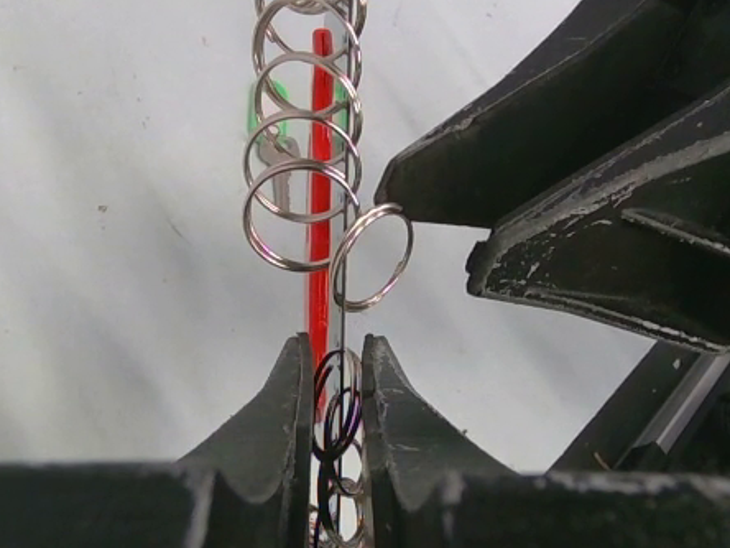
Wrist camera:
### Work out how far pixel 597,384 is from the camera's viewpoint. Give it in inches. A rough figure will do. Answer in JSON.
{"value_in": 17}

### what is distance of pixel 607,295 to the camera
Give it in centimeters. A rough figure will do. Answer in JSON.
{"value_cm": 15}

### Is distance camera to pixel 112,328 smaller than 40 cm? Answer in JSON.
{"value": true}

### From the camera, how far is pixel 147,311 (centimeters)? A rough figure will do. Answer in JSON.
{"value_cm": 30}

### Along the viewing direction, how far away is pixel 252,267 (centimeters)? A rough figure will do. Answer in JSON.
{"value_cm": 34}

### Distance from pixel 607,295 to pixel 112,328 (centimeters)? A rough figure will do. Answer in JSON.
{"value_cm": 22}

